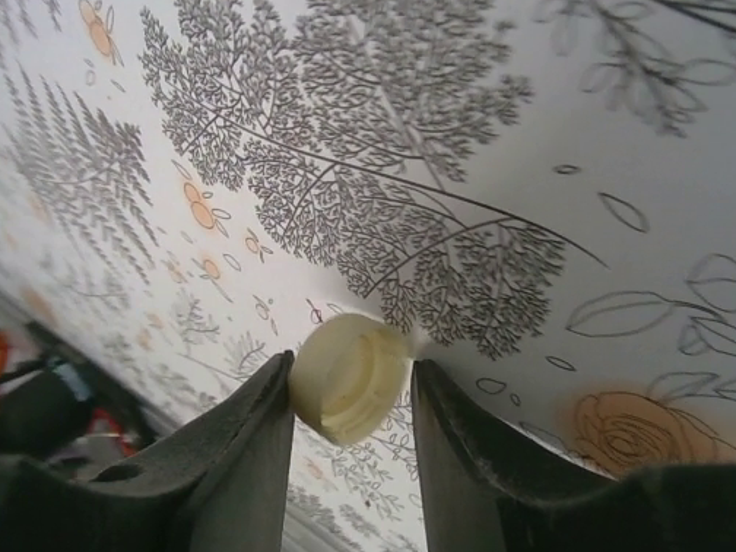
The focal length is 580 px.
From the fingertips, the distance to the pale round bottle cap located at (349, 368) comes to 0.9cm.
